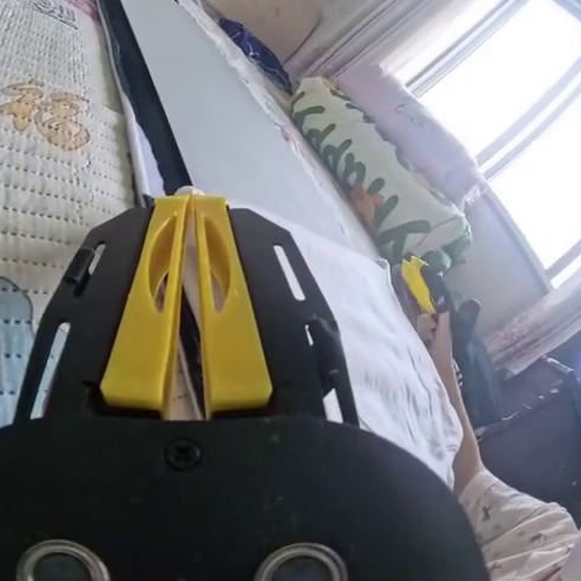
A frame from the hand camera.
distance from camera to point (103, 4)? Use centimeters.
around 36.8 cm
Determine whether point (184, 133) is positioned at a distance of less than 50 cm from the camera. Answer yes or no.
yes
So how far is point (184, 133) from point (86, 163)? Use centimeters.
around 17.3 cm
